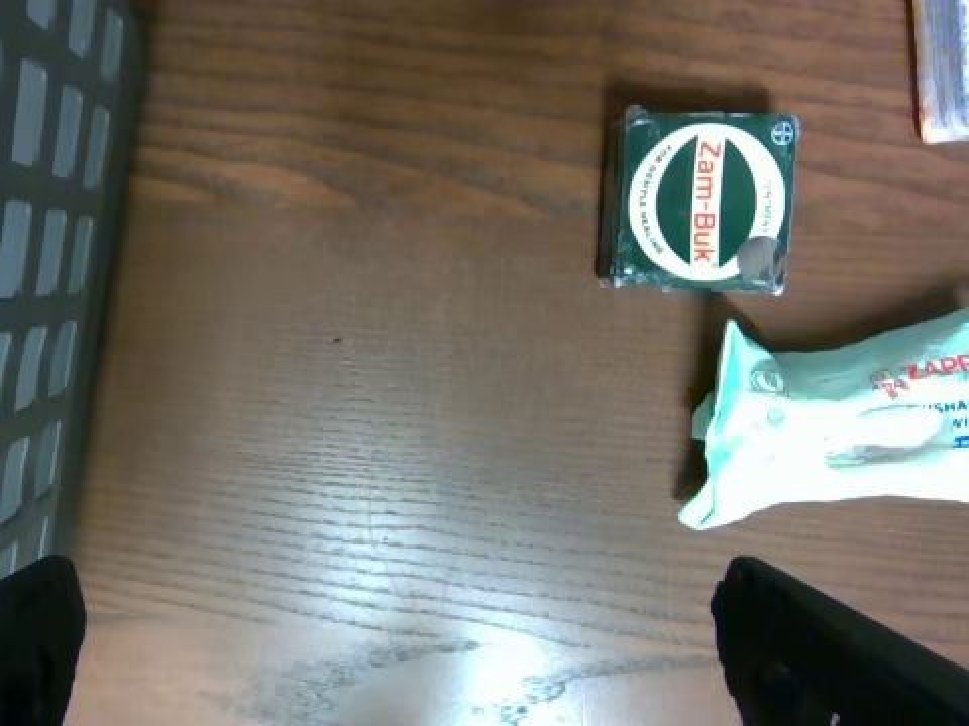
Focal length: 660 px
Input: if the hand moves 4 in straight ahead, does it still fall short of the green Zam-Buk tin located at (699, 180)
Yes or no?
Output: Yes
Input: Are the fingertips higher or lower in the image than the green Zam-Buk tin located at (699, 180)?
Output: Lower
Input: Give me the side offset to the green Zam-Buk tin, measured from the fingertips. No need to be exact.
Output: 4 in to the right
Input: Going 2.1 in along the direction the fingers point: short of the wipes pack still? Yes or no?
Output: Yes
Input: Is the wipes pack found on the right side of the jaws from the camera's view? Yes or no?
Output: Yes
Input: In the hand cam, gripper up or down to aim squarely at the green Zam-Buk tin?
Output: Up
